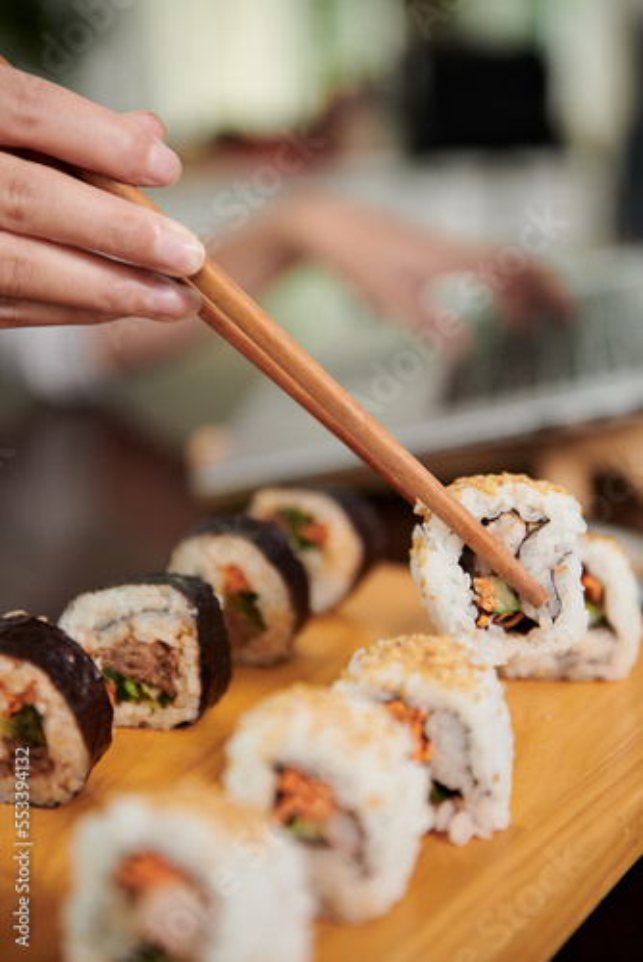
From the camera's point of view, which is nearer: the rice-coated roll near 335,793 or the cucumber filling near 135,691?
rice-coated roll
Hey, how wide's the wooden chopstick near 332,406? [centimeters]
0.8
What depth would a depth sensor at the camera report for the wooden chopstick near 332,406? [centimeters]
33.7
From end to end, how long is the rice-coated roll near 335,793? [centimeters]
5.0
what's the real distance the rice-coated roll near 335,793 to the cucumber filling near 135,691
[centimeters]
10.2
